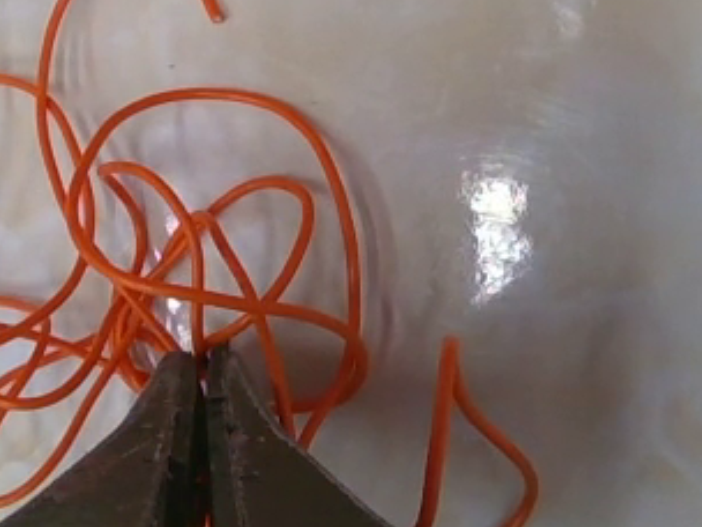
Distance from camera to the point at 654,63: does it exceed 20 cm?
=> nope
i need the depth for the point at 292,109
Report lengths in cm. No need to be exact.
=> 15
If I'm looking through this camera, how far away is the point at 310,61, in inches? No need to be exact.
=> 6
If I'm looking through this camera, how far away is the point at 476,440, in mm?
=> 140
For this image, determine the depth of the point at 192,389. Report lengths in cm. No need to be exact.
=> 12
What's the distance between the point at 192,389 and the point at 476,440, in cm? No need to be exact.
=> 4
